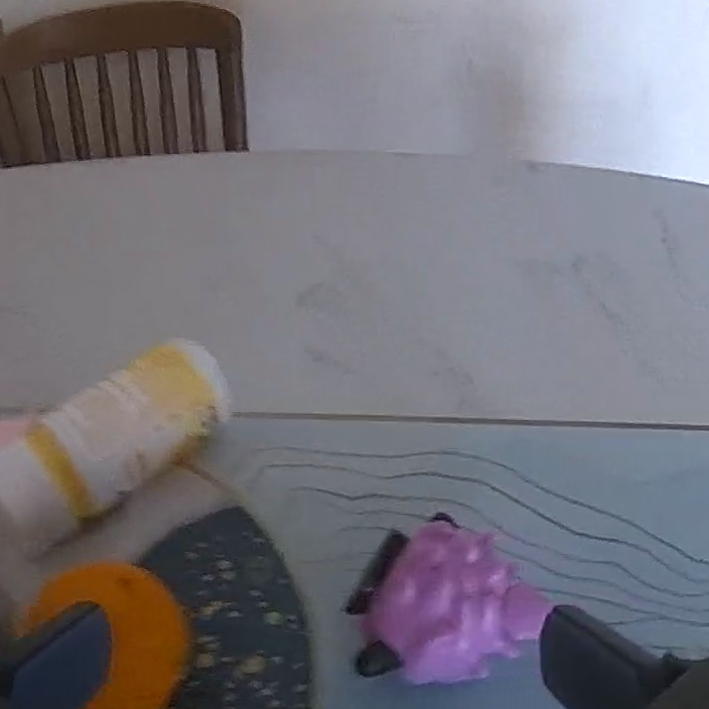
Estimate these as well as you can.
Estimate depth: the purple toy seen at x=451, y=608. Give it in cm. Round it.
21
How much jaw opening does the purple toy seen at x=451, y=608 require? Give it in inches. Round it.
2
